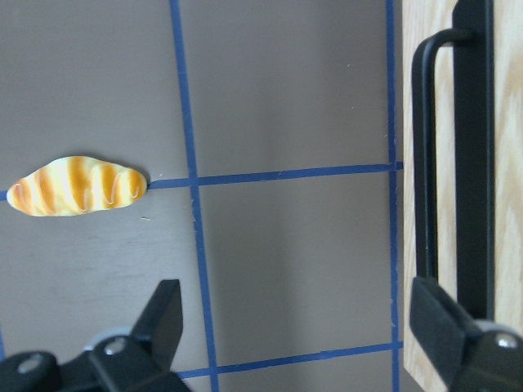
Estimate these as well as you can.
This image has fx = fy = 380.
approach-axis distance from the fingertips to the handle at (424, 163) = 72 millimetres
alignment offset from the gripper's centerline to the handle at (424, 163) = Right 77 millimetres, then up 43 millimetres
